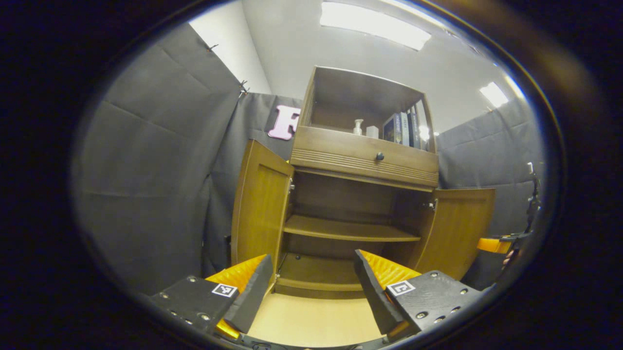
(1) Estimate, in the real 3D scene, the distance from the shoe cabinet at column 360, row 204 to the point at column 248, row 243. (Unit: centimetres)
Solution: 73.5
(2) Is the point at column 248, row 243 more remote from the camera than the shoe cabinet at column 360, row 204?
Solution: No
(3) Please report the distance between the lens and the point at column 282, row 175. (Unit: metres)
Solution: 0.425
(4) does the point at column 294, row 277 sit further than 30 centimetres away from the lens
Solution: Yes
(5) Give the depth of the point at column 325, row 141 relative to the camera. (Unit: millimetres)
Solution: 527
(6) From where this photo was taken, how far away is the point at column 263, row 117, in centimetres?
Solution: 107.1
